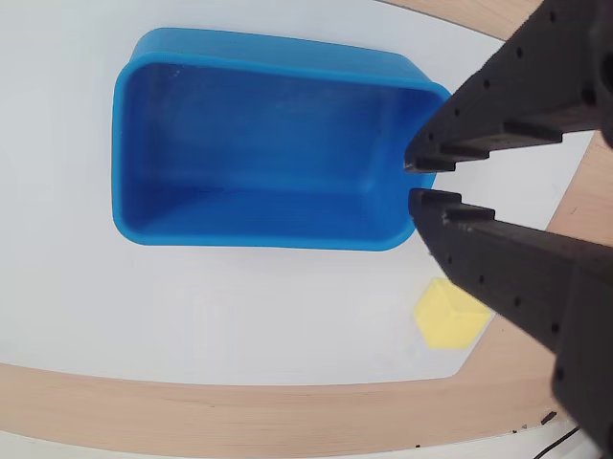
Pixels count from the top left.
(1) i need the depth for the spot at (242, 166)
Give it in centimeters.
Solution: 27.3 centimeters
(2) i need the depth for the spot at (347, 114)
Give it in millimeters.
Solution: 264 millimeters
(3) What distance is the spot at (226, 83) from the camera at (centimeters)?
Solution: 23.9 centimeters
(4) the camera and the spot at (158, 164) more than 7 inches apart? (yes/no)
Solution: Yes
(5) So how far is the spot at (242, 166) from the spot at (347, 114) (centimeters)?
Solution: 9.3 centimeters
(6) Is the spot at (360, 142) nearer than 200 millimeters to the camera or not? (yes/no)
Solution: No
